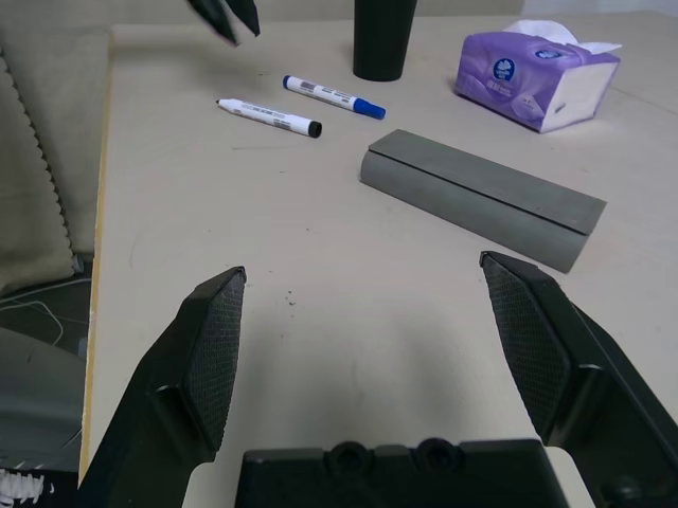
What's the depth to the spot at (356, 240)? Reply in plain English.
I'd say 26.3 cm.

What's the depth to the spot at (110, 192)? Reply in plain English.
I'd say 29.2 cm.

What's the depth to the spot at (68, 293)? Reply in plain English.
I'd say 119.3 cm.

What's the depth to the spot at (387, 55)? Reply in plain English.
I'd say 46.9 cm.

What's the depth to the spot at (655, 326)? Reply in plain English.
I'd say 21.7 cm.

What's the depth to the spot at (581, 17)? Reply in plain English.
I'd say 83.5 cm.

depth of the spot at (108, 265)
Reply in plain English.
23.5 cm or so.

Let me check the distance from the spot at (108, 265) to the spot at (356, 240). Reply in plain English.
About 14.5 cm apart.

